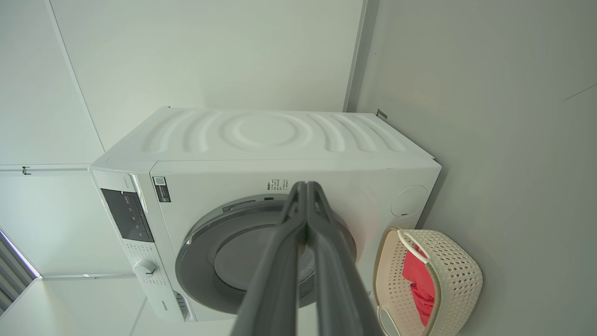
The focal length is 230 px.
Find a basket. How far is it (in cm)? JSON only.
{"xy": [454, 271], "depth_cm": 41.6}
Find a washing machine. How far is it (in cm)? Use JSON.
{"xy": [196, 176], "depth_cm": 47.4}
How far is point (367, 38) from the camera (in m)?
0.873
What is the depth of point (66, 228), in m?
1.160
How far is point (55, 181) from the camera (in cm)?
101.4
